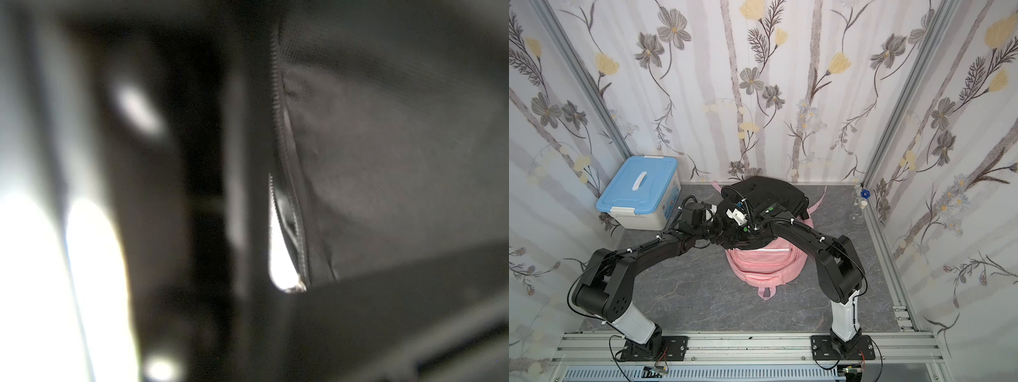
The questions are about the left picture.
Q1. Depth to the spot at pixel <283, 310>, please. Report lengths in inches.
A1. That's 3.5 in.

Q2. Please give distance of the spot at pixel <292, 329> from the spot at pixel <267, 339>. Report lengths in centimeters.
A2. 1.0 cm or so.

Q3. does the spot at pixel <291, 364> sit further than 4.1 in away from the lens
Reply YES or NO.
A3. NO

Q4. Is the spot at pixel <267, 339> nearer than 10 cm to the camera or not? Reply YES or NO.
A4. YES

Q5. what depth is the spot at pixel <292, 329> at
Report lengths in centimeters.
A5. Depth: 8.1 cm.

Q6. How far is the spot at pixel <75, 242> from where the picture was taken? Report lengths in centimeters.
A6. The camera is 14.8 cm from the spot at pixel <75, 242>.

